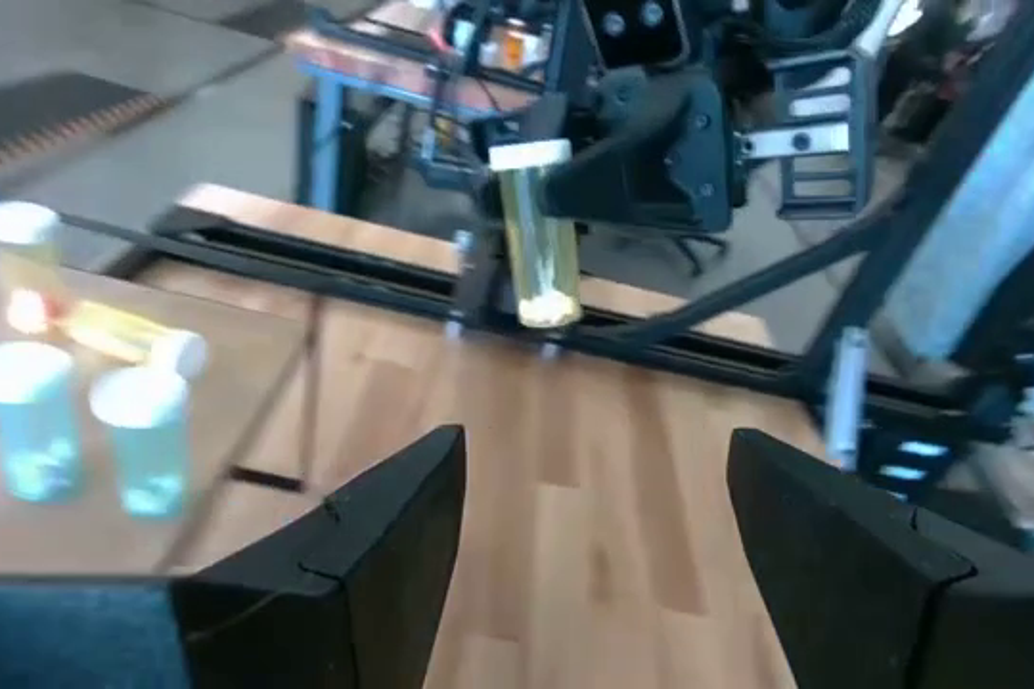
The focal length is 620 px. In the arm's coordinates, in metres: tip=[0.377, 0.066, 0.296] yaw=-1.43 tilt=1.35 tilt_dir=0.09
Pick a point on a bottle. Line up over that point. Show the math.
Bottle: pixel (104, 328)
Going straight down, the gripper lands: below the picture
Offset right in the picture ~ -0.223 m
Offset up in the picture ~ 0.198 m
Picture right, in the arm's axes = (cos(yaw), sin(yaw)) = (cos(-1.43), sin(-1.43)) = (0.140, -0.990)
Picture up, in the arm's axes = (-sin(yaw), cos(yaw)) = (0.990, 0.140)
Move = offset right * picture right + offset up * picture up = -0.223 * (0.140, -0.990) + 0.198 * (0.990, 0.140) = (0.165, 0.248) m
Goal = tip + move = (0.377, 0.066) + (0.165, 0.248) = (0.542, 0.314) m
Distance to move = sqrt(0.165**2 + 0.248**2) = 0.298 m
Already lined up (within 0.02 m)? 0.298 >= 0.02, so no
